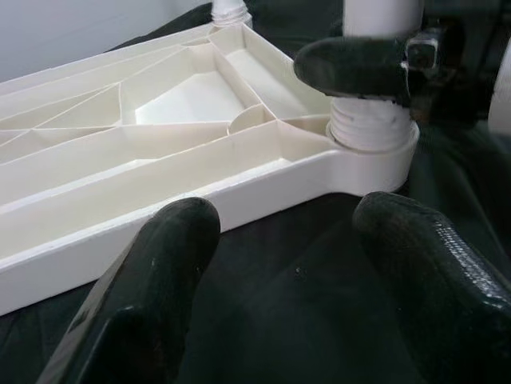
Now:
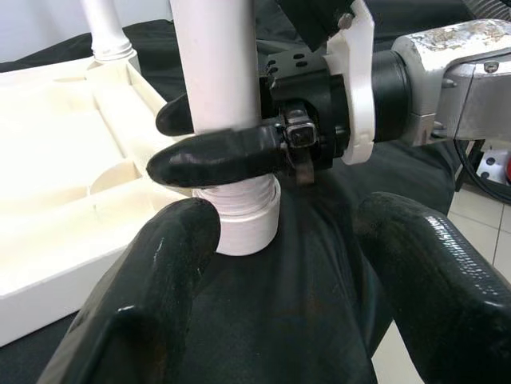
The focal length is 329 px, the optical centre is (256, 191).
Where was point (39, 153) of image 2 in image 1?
[170, 108]
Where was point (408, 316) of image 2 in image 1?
on the gripper
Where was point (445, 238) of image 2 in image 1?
on the gripper
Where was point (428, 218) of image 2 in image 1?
on the gripper
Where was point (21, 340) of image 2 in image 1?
hidden
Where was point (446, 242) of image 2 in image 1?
on the gripper
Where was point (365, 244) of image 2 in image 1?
on the gripper
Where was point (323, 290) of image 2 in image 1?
hidden
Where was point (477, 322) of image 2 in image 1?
on the gripper
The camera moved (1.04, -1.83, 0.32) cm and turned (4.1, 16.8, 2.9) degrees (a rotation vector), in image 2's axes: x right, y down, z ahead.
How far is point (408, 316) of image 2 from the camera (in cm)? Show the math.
In image 1: it moves with the camera, so can't triangulate
Estimated depth ≈ 7.1 cm
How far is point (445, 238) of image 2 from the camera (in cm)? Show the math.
In image 1: it moves with the camera, so can't triangulate
Estimated depth ≈ 6.7 cm
